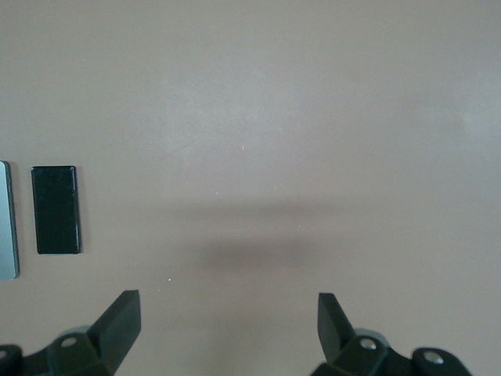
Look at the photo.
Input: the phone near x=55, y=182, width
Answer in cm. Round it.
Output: That'd be about 8 cm.
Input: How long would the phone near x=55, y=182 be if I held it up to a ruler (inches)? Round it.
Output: Probably 6 in.
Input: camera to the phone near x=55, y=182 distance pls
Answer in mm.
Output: Its depth is about 526 mm.
